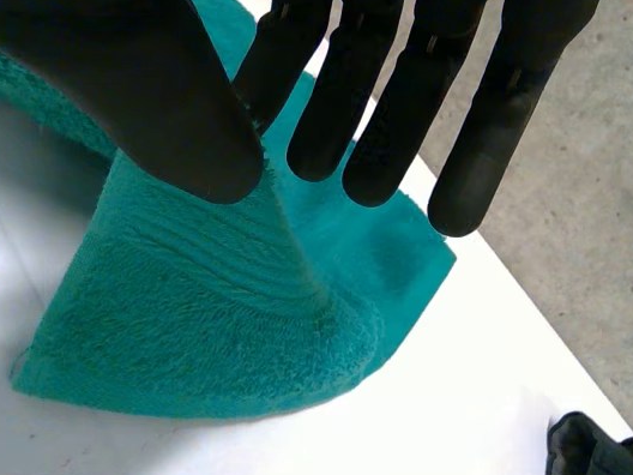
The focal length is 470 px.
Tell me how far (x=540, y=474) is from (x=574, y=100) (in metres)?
0.406

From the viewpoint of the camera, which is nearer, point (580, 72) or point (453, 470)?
point (453, 470)

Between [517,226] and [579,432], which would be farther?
[517,226]

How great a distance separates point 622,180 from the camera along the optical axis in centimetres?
52.9

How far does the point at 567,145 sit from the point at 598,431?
0.328 m

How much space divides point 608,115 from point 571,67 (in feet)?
0.225

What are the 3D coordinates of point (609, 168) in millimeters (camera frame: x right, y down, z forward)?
(331, -78, 533)

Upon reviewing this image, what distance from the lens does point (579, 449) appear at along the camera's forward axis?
370 millimetres

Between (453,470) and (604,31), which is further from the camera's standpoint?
(604,31)

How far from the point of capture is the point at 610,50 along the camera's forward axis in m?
0.513

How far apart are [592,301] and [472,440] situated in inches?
13.45

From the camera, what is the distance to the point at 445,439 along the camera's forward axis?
0.979 ft

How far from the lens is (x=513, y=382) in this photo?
0.414m

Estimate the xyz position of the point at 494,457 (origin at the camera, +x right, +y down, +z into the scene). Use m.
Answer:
(0.118, 0.146, 0.320)

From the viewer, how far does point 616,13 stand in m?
0.504

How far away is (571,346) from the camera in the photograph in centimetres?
58.7

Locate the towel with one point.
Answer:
[194, 319]

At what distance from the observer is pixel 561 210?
1.858 feet
